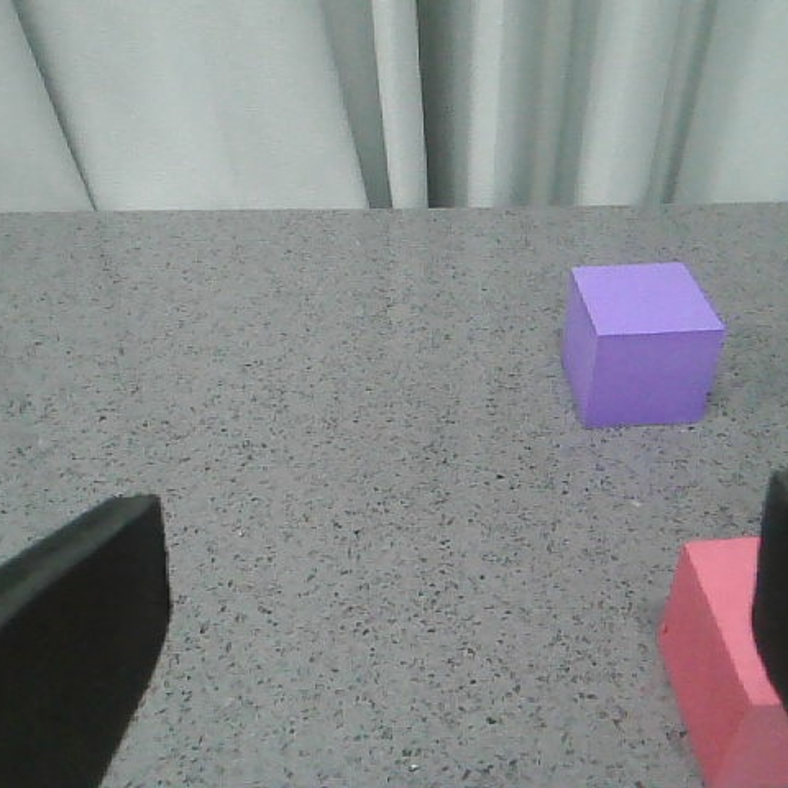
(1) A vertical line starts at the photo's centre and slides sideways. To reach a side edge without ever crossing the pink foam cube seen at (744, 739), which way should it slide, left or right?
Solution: left
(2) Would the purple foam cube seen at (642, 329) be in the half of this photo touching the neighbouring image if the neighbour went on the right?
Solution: yes
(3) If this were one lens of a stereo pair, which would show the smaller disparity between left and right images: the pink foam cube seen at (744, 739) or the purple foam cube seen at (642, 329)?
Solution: the purple foam cube
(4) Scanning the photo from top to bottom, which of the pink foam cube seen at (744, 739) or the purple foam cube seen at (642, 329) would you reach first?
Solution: the purple foam cube
